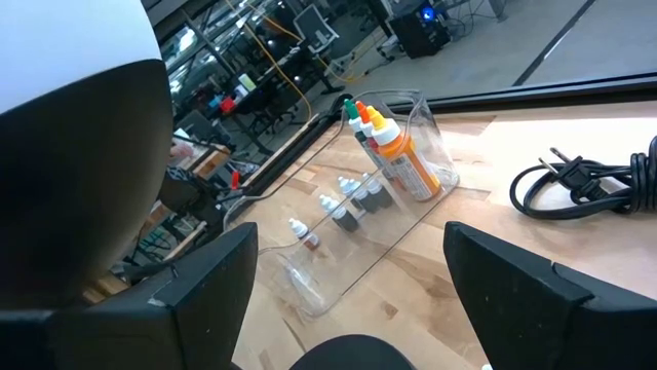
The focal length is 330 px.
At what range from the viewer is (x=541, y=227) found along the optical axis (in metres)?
0.261

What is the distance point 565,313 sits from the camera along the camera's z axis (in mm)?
65

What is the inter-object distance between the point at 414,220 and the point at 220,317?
0.312 metres

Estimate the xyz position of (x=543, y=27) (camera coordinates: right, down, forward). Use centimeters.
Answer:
(154.8, -111.4, 237.0)

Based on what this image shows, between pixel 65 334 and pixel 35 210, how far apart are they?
0.240ft

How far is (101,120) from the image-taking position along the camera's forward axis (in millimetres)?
98

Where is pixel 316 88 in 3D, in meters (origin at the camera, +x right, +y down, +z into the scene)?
(-0.170, -1.470, 5.238)

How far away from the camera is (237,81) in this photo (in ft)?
13.789

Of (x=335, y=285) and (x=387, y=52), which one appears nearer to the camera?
(x=335, y=285)

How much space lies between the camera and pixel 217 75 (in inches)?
163.54

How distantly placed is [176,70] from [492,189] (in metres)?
4.367

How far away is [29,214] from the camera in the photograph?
87mm

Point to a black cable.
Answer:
[580,189]

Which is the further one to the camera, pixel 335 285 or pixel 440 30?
pixel 440 30

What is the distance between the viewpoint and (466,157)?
387 mm

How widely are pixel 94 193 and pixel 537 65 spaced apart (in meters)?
2.485

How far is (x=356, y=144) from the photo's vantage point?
0.626m

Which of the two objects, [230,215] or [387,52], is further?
[387,52]
